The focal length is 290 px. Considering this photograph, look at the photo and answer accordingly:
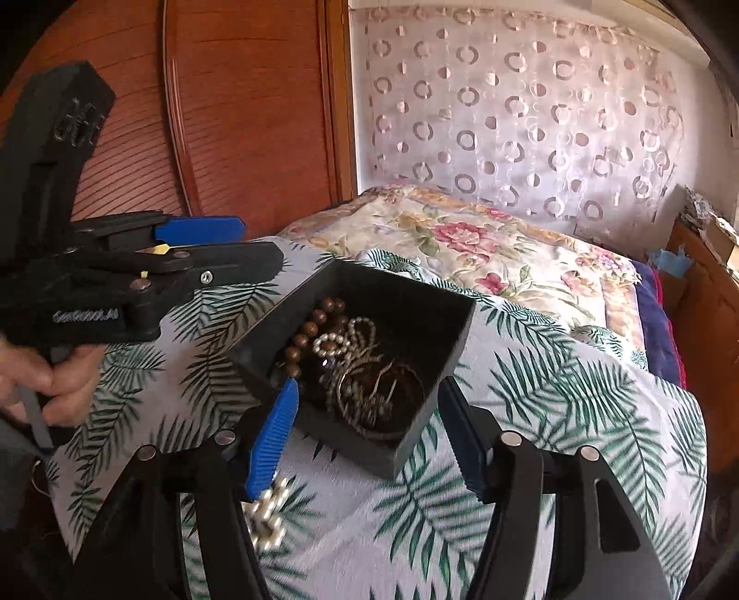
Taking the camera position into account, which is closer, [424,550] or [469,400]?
[424,550]

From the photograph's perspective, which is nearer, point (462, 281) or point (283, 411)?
point (283, 411)

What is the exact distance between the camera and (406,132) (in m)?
1.782

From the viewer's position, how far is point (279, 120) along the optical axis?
0.872m

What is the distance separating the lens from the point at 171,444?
170 mm

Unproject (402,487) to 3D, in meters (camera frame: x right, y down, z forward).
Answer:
(0.021, 0.110, 0.152)

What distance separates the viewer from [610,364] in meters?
0.199

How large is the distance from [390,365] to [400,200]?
1.157m

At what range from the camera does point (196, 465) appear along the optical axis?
64 mm

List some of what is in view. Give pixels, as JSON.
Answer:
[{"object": "pearl strand", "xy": [268, 513]}]

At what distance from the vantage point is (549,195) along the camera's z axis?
1498 millimetres

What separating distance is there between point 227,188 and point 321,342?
0.874 meters

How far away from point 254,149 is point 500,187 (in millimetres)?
1580

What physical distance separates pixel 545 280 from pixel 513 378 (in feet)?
2.459

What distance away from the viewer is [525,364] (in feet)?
0.708

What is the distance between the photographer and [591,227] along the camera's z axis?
1.421m

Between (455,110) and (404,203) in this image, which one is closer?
(404,203)

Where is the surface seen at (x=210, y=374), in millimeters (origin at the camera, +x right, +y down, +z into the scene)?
(-144, 57, 227)
